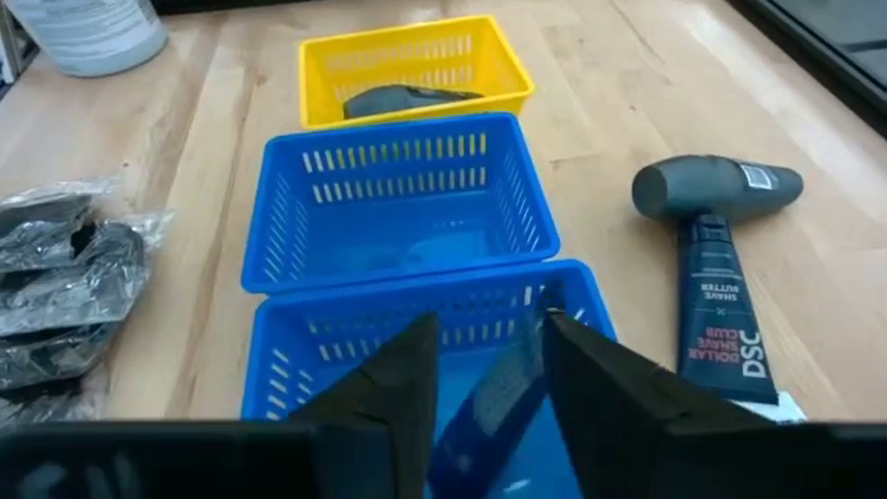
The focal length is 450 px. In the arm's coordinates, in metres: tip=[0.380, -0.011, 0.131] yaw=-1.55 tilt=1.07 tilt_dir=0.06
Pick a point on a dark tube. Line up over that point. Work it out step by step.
Dark tube: at (722, 358)
Going straight down, the gripper lands at: (485, 473)
Gap right in the picture ≈ 0.122 m
Gap up in the picture ≈ 0.049 m
Picture right, in the arm's axes = (cos(yaw), sin(yaw)) = (cos(-1.55), sin(-1.55)) = (0.021, -1.000)
Picture up, in the arm's axes = (-sin(yaw), cos(yaw)) = (1.000, 0.021)
Move = gap right × picture right + gap up × picture up = 0.122 × (0.021, -1.000) + 0.049 × (1.000, 0.021) = (0.052, -0.121) m
Goal = tip + move = (0.380, -0.011) + (0.052, -0.121) = (0.432, -0.132) m
Length of the move = √(0.052² + (-0.121)²) = 0.132 m
Lined up already (within 0.02 m)? 0.132 ≥ 0.02, so no
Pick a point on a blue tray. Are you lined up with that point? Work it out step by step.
Blue tray: at (398, 200)
Going straight down, the gripper lands at: (485, 473)
Gap right in the picture ≈ -0.051 m
Gap up in the picture ≈ 0.170 m
Picture right, in the arm's axes = (cos(yaw), sin(yaw)) = (cos(-1.55), sin(-1.55)) = (0.021, -1.000)
Picture up, in the arm's axes = (-sin(yaw), cos(yaw)) = (1.000, 0.021)
Move = gap right × picture right + gap up × picture up = -0.051 × (0.021, -1.000) + 0.170 × (1.000, 0.021) = (0.169, 0.055) m
Goal = tip + move = (0.380, -0.011) + (0.169, 0.055) = (0.549, 0.044) m
Length of the move = √(0.169² + 0.055²) = 0.178 m
Lined up (within 0.02 m)? 0.178 ≥ 0.02, so no
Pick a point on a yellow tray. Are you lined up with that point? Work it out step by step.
Yellow tray: at (451, 54)
Going straight down, the gripper lands at: (485, 473)
Gap right in the picture ≈ -0.013 m
Gap up in the picture ≈ 0.304 m
Picture right, in the arm's axes = (cos(yaw), sin(yaw)) = (cos(-1.55), sin(-1.55)) = (0.021, -1.000)
Picture up, in the arm's axes = (-sin(yaw), cos(yaw)) = (1.000, 0.021)
Move = gap right × picture right + gap up × picture up = -0.013 × (0.021, -1.000) + 0.304 × (1.000, 0.021) = (0.304, 0.019) m
Goal = tip + move = (0.380, -0.011) + (0.304, 0.019) = (0.684, 0.008) m
Length of the move = √(0.304² + 0.019²) = 0.305 m
Lined up (within 0.02 m)? 0.305 ≥ 0.02, so no
